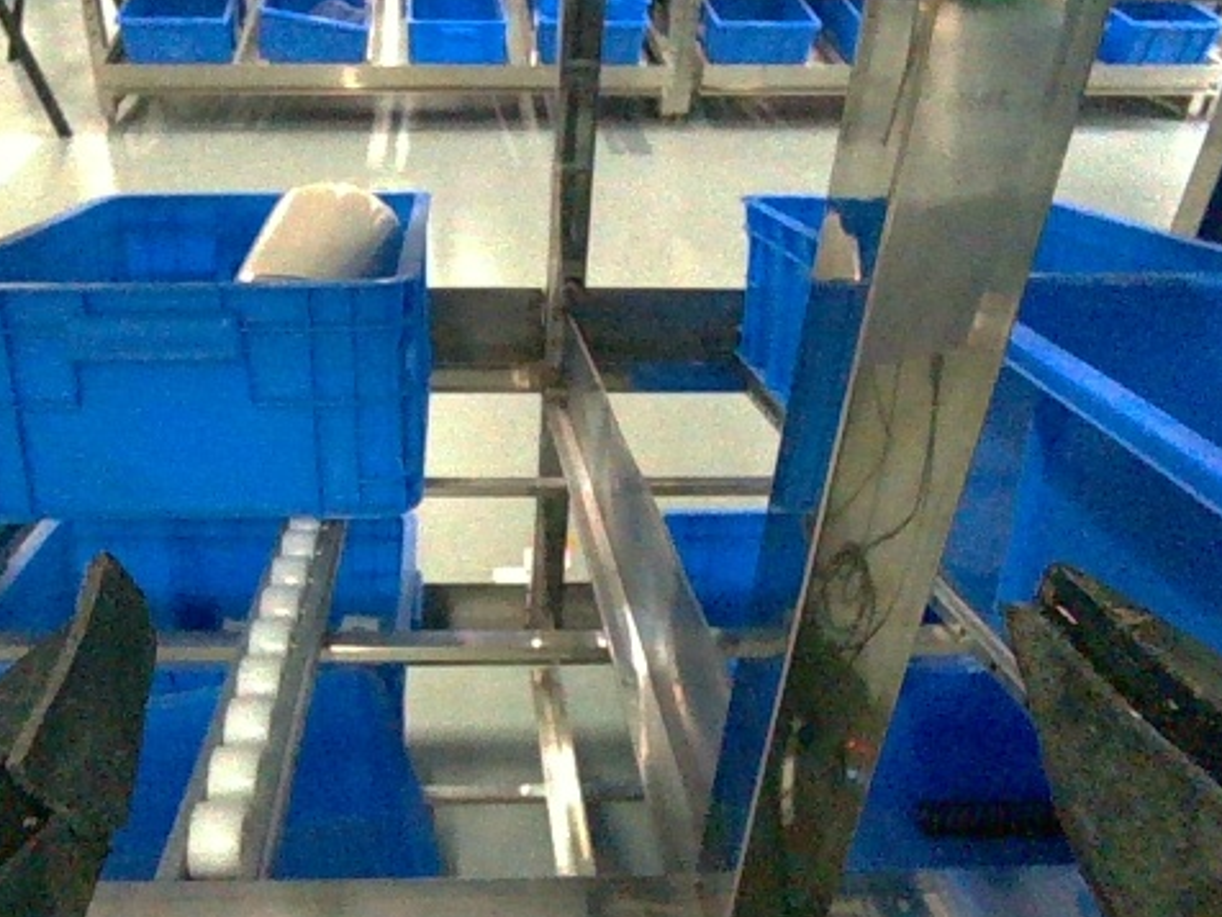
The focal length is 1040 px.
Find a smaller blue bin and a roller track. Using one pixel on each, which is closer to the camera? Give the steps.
Smaller blue bin: pixel (170, 363), depth ≈ 64.1 cm
Roller track: pixel (260, 692), depth ≈ 52.9 cm
Depths: 52.9 < 64.1
Closer to the camera: roller track
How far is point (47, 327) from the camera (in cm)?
62.8
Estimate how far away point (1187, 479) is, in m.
0.385
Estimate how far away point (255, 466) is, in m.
0.672
